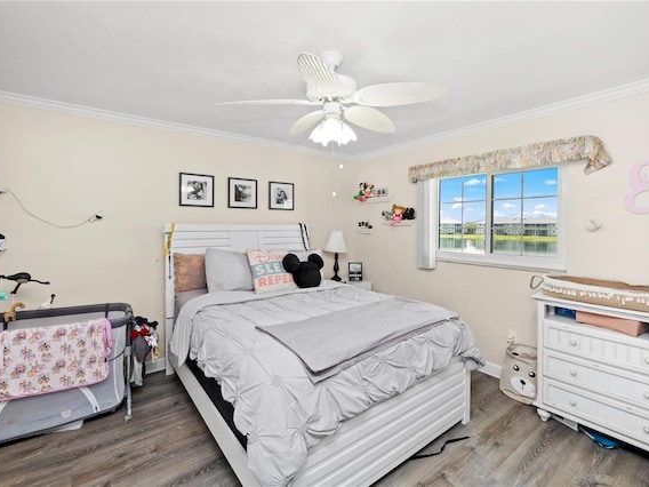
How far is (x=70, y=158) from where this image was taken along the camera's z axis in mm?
2810

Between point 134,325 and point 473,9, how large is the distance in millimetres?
2869

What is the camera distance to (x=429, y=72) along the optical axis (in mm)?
2069

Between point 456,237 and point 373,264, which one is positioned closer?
point 456,237

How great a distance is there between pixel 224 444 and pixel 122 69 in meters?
2.37

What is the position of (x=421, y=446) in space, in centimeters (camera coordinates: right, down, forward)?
(60, 125, 198)

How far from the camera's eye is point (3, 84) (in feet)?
7.71

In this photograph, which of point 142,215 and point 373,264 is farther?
point 373,264

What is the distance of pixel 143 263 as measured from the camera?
10.3 feet

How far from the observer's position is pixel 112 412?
2468mm

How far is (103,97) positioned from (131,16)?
1275 mm

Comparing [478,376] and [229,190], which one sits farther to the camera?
[229,190]

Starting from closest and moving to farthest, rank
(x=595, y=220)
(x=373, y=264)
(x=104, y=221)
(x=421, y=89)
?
(x=421, y=89)
(x=595, y=220)
(x=104, y=221)
(x=373, y=264)

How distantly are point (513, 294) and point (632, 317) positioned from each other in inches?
37.4

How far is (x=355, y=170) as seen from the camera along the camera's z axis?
445 centimetres

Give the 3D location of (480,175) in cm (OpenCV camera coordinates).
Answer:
(158, -69, 323)

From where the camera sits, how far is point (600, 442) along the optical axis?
2069 millimetres

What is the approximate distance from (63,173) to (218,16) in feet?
6.98

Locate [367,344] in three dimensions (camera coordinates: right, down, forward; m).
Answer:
(0.23, 0.54, 1.72)

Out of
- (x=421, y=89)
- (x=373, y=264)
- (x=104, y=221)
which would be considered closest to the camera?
(x=421, y=89)

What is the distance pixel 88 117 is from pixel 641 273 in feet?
14.7

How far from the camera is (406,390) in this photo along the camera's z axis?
1.86 metres

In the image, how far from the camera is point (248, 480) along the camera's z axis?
1579 mm
